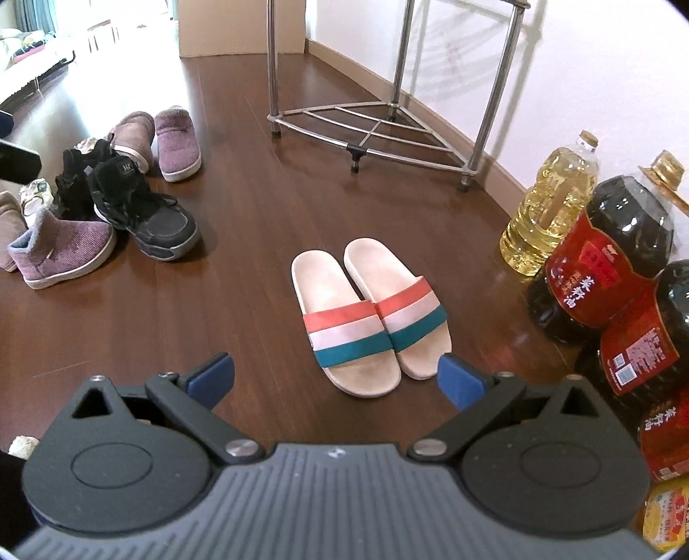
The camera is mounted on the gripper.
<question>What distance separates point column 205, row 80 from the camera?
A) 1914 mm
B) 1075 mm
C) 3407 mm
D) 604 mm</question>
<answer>B</answer>
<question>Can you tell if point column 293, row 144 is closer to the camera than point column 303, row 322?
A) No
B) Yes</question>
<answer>A</answer>
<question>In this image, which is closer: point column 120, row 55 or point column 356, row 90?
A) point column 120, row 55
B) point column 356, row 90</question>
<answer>B</answer>
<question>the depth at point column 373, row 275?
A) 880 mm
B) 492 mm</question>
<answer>B</answer>
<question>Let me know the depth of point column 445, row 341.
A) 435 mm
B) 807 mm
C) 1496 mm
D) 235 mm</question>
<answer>A</answer>
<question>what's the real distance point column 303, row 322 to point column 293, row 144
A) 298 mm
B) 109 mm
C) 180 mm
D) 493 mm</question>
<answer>D</answer>
